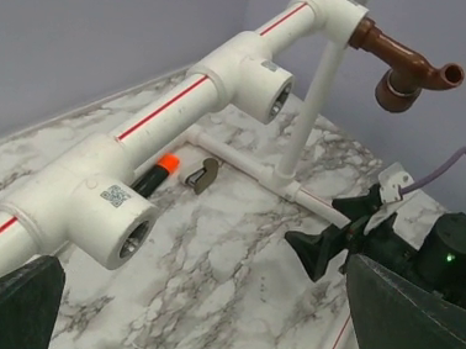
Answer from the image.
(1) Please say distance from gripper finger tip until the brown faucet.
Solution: 33.1 centimeters
